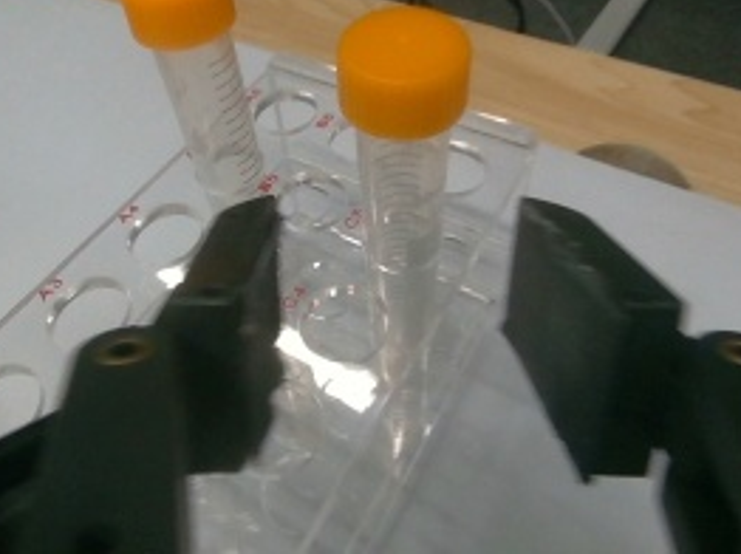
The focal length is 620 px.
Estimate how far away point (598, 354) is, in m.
0.074
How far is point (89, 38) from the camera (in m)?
0.331
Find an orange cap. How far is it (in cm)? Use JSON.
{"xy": [405, 46], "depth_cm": 9.3}
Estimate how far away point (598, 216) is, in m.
0.223
